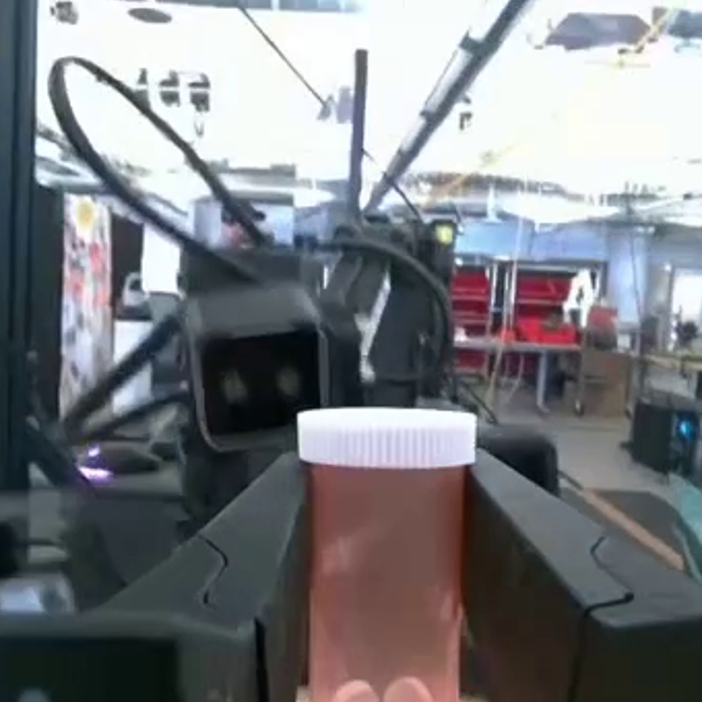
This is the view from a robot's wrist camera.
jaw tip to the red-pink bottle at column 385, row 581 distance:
2.0 centimeters
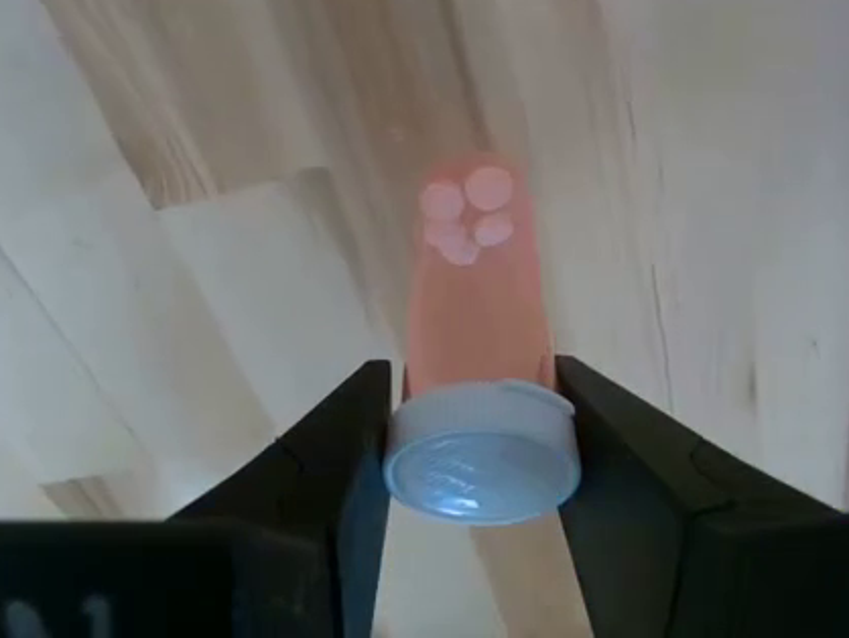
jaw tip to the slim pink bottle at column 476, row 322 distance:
1.9 centimeters
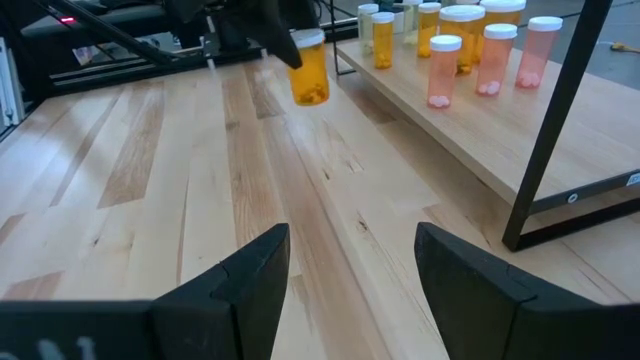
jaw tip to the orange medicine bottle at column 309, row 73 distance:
26.6 centimeters
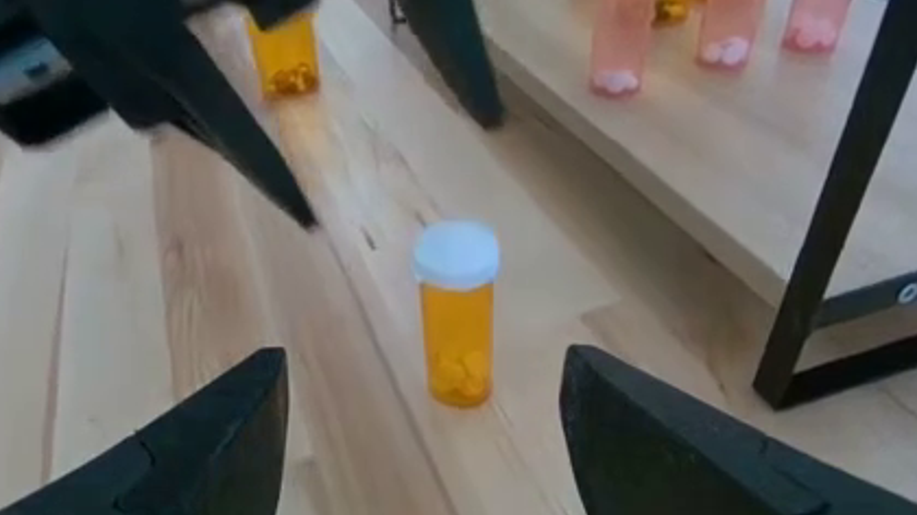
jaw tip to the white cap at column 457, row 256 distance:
10.8 centimeters
